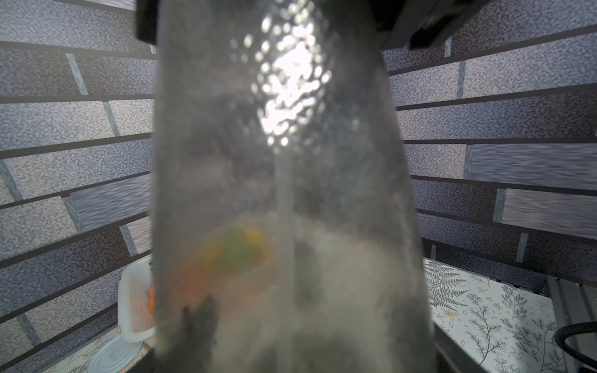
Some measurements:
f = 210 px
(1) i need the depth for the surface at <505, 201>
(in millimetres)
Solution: Around 469 mm.
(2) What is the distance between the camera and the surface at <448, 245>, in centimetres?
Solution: Around 57.1 cm.
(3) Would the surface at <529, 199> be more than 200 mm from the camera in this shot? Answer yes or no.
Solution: Yes.
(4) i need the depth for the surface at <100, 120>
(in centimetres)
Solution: Around 45.8 cm.
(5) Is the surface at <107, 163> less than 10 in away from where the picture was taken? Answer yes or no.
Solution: No.
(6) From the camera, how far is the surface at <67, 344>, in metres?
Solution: Around 0.451 m.
